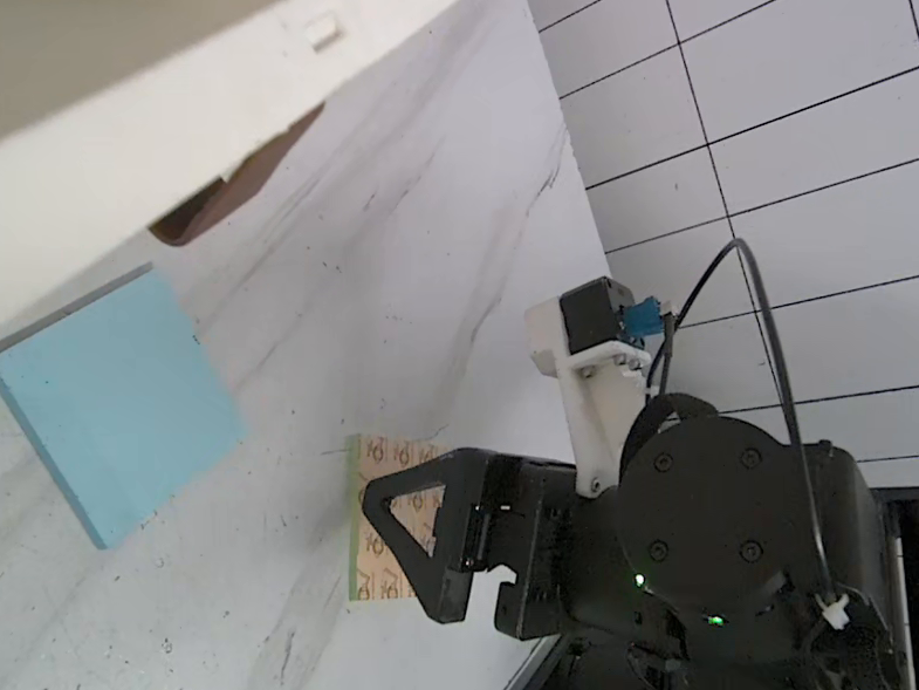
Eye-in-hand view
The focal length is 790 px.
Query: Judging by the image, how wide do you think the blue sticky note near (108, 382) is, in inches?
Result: Best guess: 3.1 in.
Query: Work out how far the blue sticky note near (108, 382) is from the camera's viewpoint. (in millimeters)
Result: Depth: 309 mm.
